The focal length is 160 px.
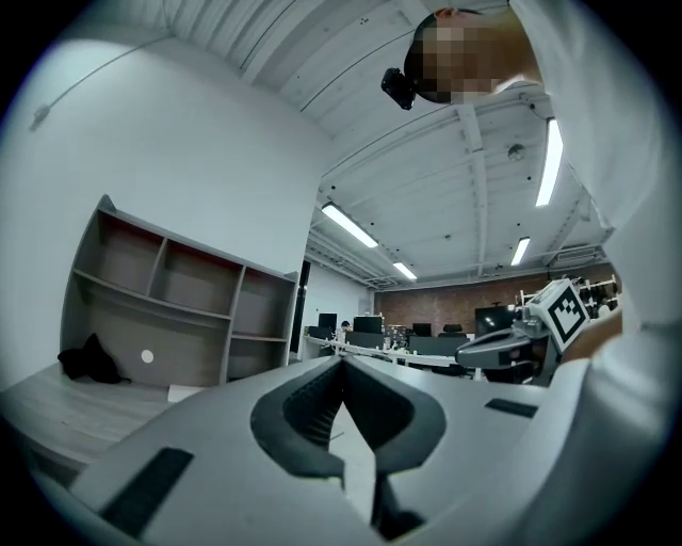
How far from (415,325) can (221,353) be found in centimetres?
511.8

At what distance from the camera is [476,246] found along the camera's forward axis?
9.927 ft

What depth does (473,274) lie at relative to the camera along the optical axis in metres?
4.313

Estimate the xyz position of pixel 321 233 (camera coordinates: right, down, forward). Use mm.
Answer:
(-387, -853, 3256)

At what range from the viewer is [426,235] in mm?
2980

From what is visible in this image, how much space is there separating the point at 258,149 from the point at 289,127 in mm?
477

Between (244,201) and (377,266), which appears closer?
(244,201)

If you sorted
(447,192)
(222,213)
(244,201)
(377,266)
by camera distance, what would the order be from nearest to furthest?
(222,213) < (244,201) < (447,192) < (377,266)

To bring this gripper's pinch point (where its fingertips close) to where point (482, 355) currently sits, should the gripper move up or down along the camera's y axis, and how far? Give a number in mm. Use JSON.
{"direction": "down", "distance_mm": 58}

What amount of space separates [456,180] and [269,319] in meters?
2.610

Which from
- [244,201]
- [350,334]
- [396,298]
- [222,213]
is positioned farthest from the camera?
[396,298]

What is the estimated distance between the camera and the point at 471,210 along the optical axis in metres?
2.120

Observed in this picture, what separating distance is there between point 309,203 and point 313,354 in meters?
4.042

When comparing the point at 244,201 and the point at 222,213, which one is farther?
the point at 244,201

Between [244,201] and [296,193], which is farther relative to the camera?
[296,193]

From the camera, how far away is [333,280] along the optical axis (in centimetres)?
489.1

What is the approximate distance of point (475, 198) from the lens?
1886 mm

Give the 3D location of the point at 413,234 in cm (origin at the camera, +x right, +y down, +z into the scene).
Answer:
(149.2, -81.0, 302.7)

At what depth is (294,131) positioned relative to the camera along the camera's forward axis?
3.470 ft

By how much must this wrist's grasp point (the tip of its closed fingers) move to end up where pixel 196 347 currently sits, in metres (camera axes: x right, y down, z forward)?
(-0.592, 0.244, 0.382)

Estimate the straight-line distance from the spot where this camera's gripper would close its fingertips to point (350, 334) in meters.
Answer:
3.112

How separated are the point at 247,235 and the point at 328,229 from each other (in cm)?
252.4

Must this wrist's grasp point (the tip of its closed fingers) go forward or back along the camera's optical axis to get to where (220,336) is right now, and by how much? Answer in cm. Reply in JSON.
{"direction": "forward", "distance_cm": 46.3}

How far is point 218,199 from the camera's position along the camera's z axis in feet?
2.085

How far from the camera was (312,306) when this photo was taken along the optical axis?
4245 millimetres

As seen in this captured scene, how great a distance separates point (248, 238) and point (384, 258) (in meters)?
3.412

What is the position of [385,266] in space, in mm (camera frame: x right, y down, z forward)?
(1313, -234, 4564)
